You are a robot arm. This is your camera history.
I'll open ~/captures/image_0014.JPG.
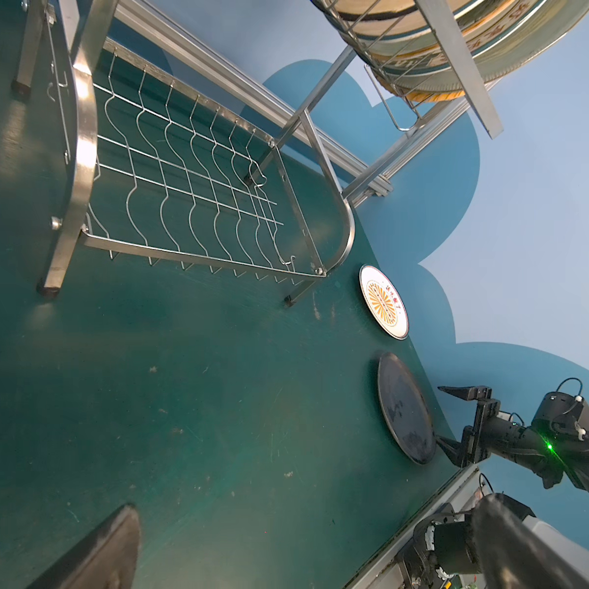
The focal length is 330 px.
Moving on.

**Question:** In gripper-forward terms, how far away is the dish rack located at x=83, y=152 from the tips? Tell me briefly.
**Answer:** Approximately 16.2 centimetres.

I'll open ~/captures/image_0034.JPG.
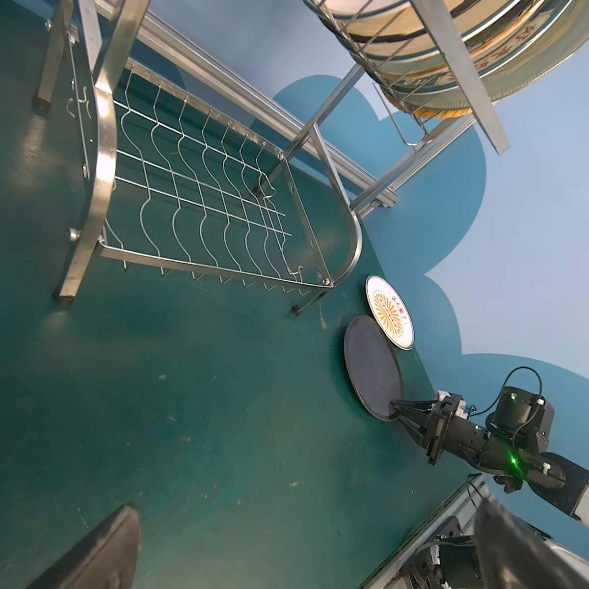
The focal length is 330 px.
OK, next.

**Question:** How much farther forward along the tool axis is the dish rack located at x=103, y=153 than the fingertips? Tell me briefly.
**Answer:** The dish rack located at x=103, y=153 is 16.7 centimetres ahead.

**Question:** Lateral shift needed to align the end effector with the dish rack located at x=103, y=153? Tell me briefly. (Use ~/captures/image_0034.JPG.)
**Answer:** 12.9 centimetres left or so.

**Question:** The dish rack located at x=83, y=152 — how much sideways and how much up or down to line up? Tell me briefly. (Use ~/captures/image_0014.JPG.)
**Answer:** Approximately 13.9 centimetres left and 8.1 centimetres up.

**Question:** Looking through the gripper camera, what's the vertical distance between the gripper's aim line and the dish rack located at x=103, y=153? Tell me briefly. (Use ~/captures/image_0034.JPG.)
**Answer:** 8.1 centimetres up in the wrist view.

